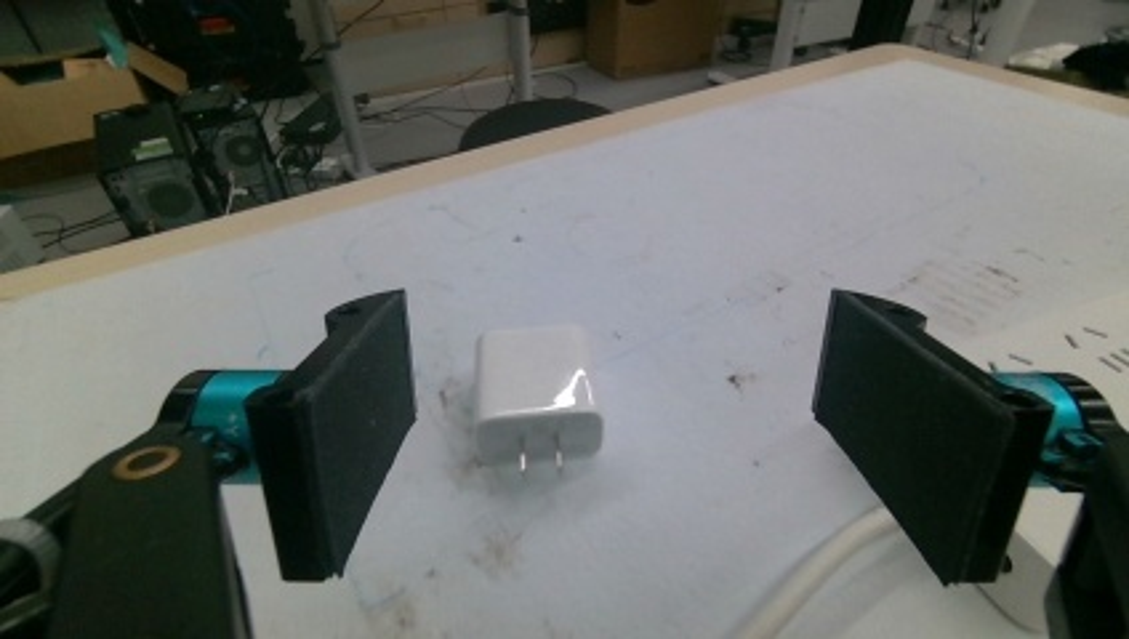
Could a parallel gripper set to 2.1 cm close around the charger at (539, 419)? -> no
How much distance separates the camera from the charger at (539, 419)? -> 8.2 in
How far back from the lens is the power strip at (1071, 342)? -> 9.0 in
